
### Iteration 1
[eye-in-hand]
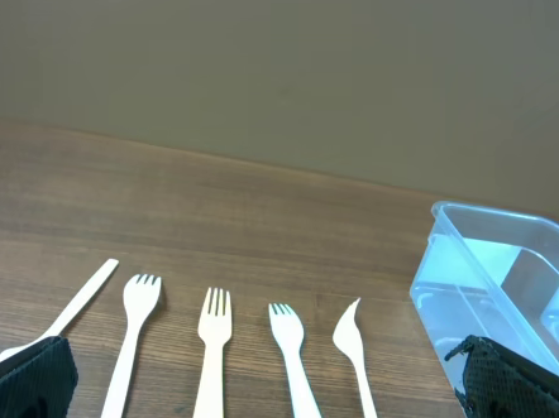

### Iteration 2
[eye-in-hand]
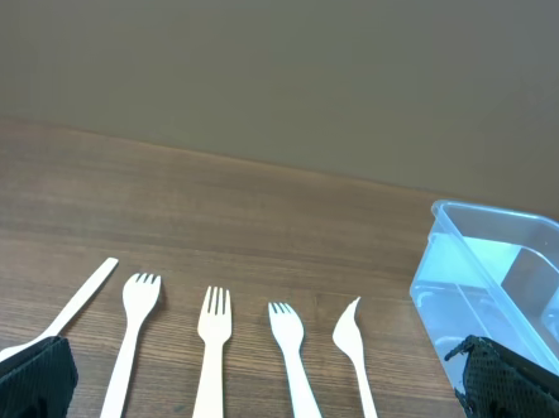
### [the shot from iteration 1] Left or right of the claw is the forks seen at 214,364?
Hmm, left.

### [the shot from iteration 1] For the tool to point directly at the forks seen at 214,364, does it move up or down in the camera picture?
Go down to aim at the forks seen at 214,364.

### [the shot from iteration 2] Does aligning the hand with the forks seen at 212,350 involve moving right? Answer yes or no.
No

